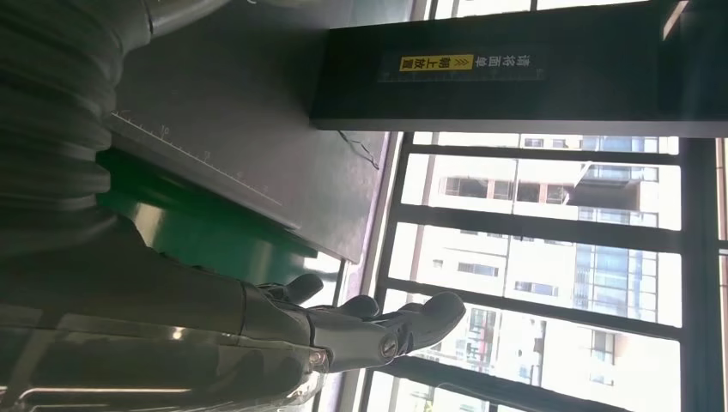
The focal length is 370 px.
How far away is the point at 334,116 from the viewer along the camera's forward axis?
0.515 metres

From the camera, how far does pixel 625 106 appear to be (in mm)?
402

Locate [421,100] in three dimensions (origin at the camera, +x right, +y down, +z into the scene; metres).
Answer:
(0.077, -0.143, 0.479)

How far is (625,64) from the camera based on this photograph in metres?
0.411

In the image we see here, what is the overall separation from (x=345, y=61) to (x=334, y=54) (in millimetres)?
24

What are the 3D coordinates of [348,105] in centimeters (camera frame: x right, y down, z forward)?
(-1.9, -14.6, 51.0)

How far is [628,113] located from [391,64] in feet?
0.948

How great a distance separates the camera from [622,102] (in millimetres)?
404

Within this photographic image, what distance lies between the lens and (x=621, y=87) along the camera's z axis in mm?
407

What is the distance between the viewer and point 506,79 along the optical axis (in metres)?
0.451

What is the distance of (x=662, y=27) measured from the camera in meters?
0.407

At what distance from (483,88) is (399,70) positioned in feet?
0.378

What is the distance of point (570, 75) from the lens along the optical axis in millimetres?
429

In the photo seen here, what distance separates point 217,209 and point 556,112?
1.401 feet

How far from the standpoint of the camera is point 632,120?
397 mm

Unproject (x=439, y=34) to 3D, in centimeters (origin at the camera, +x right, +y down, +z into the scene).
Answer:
(10.4, -23.7, 49.5)

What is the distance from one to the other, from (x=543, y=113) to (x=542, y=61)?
6.9 cm

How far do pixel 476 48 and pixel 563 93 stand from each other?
4.88 inches
